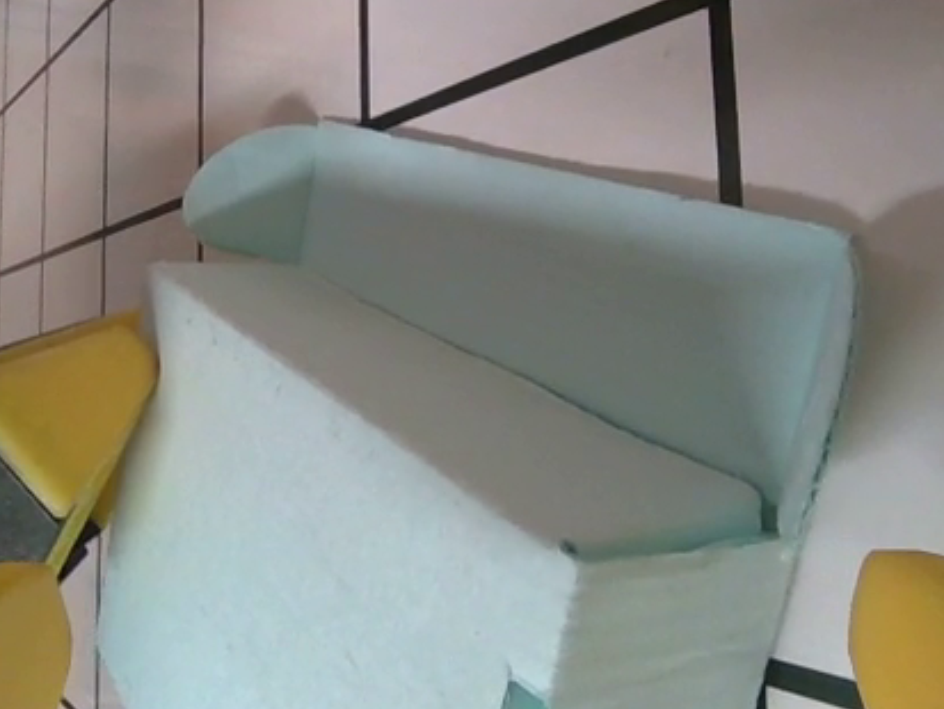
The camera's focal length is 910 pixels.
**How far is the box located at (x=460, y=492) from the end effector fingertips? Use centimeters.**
2.5 centimeters.

